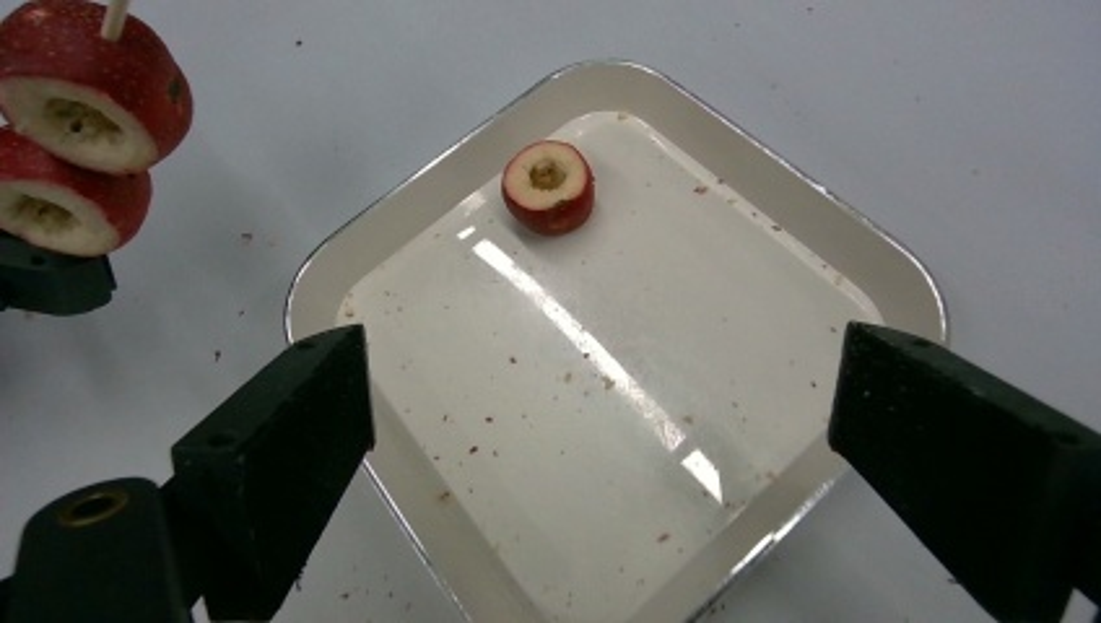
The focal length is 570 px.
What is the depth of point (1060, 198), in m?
0.173
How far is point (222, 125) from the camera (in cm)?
23.9
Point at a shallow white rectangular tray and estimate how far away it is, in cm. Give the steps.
Position in the image: (606, 359)
Opposite edges: (402, 523), (798, 171)
Size in pixels = √((798 − 402)² + (523 − 171)²) = 530 px
Real size ≈ 15.0 cm
Distance = focal length × real size / size in pixels = 570 × 15.0 / 530 = 16.1 cm
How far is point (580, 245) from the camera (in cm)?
18.7
